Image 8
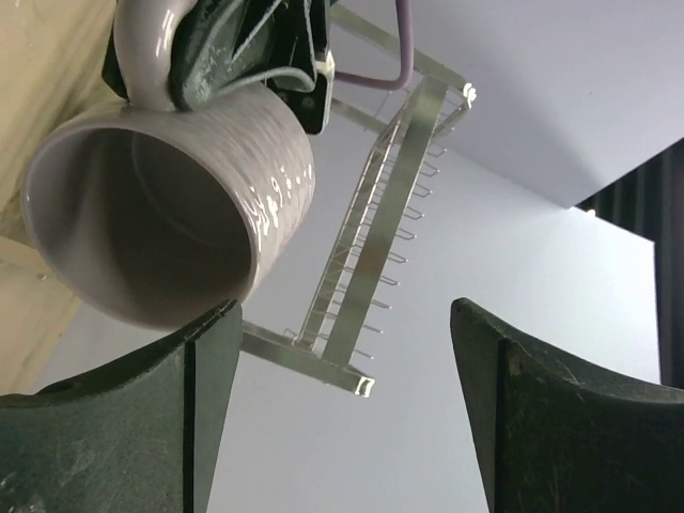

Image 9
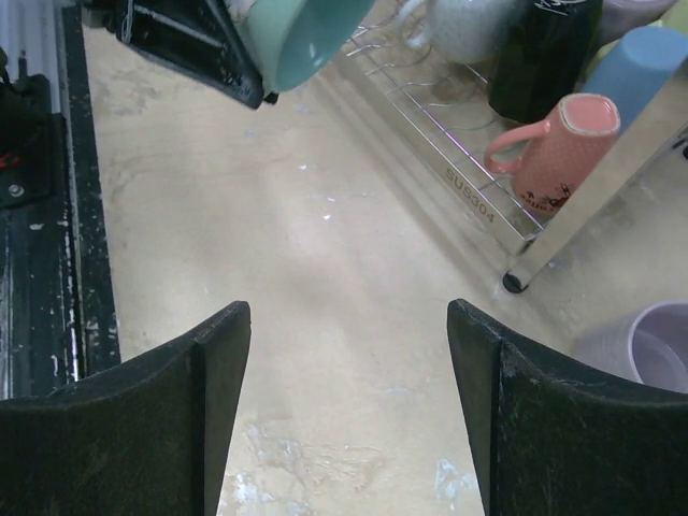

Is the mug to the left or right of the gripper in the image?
right

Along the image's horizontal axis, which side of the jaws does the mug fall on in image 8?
left

